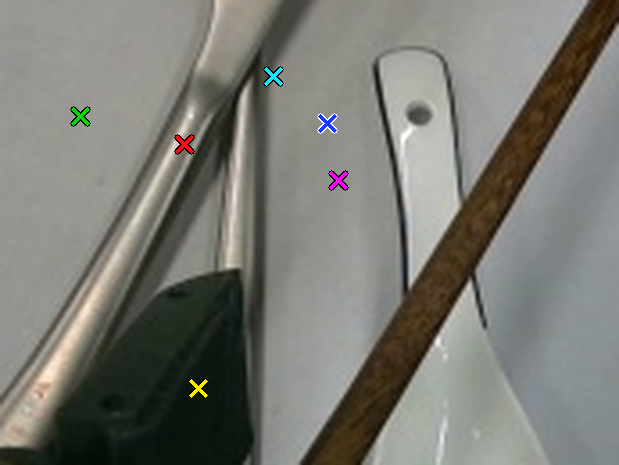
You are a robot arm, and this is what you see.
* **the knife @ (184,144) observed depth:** 18cm
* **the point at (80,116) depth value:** 19cm
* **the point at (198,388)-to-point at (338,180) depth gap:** 10cm
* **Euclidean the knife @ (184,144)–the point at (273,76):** 3cm
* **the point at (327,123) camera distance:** 19cm
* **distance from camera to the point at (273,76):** 19cm
